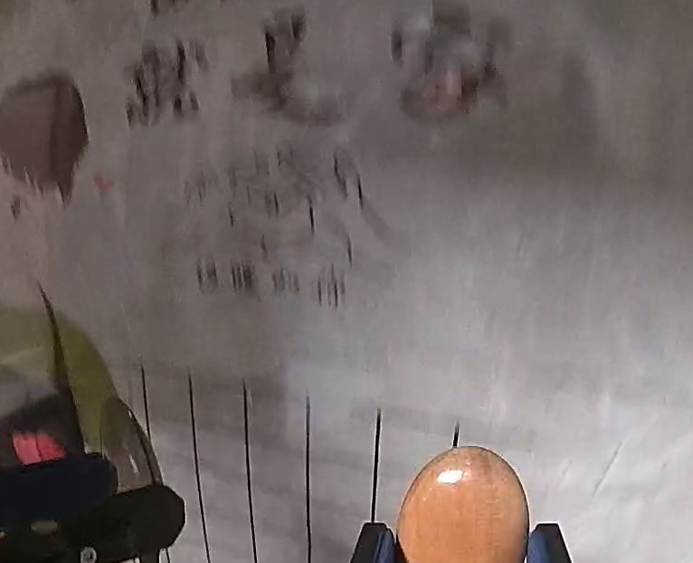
Question: Give me the range from the camera to point (132, 361). (in mm) Digits only.
Answer: 348

Question: What distance is point (52, 151) from the camera at? (in mm) Digits only.
Answer: 361

Question: What's the distance between point (609, 396) and point (536, 507)? (in mm) Digits only.
Answer: 71

Question: Is point (536, 507) or point (204, 260) the nearer one?
Answer: point (536, 507)

Question: In this picture, how far from the camera is point (548, 81)? (in mm) Digits only.
Answer: 235

